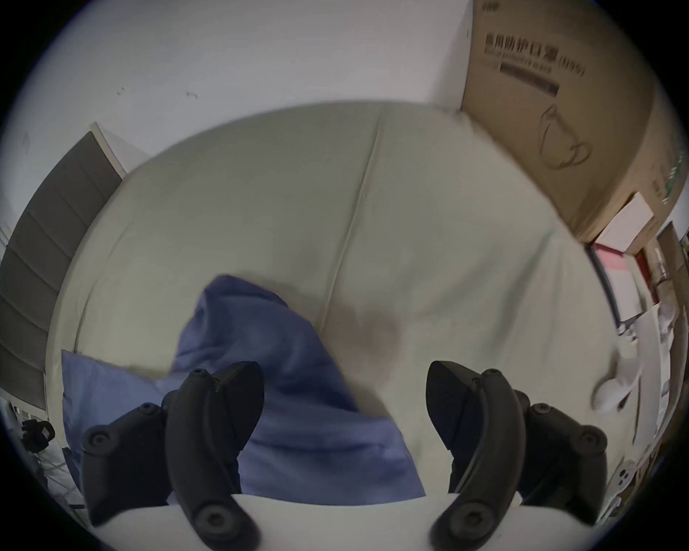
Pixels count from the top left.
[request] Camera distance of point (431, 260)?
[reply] 7.6 inches.
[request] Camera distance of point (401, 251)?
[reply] 7.9 inches.
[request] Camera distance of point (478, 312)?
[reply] 6.4 inches.
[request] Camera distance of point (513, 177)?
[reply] 10.7 inches.
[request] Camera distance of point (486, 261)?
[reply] 7.4 inches.
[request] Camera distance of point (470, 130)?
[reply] 14.6 inches.
